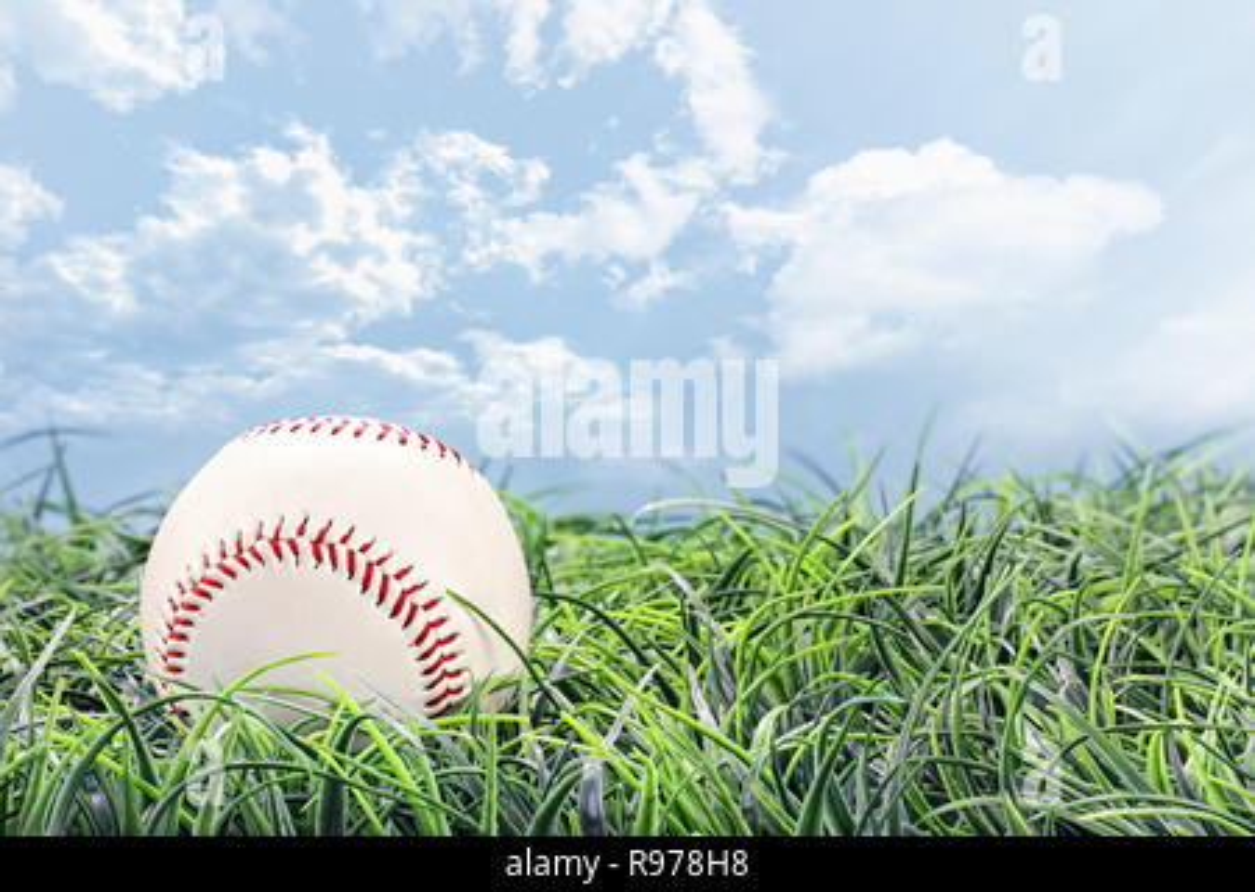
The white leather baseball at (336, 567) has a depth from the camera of 36.0cm.
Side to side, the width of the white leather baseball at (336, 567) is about 7.2cm.
